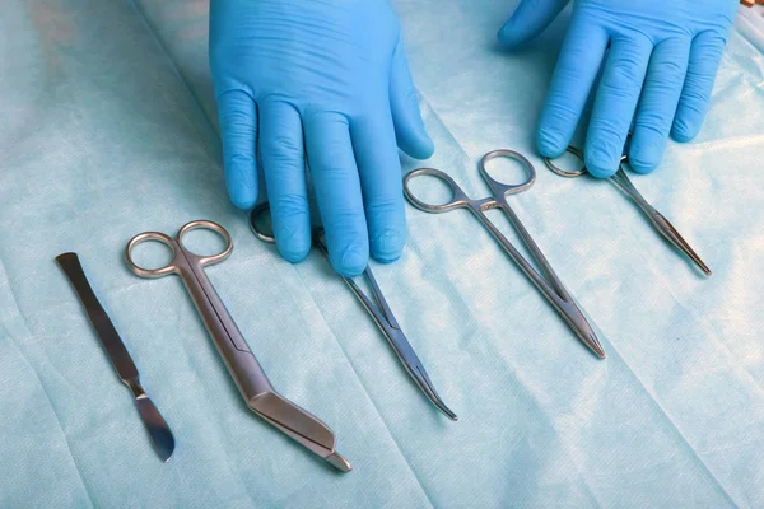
Query: How far is the stainless steel scalpel at (x=117, y=355) away from pixel (x=611, y=295)?
Result: around 316 millimetres
Query: How far is pixel (x=611, y=295) from where the picture was taken?
Result: around 787 millimetres
Query: what is distance of pixel (x=251, y=423) to the camera
Result: around 691 millimetres
Query: Give me the direct distance from pixel (x=206, y=426) to pixel (x=251, y=423).
Result: around 25 millimetres
Query: Compute the depth of the stainless steel scalpel in camera coordinates.
Result: around 706 millimetres
Query: Say whether pixel (x=59, y=409) is located less than 400 millimetres from the camera that shot this. Answer yes or no.
Result: no
Query: Give me the depth of pixel (x=206, y=426).
Result: around 688 millimetres
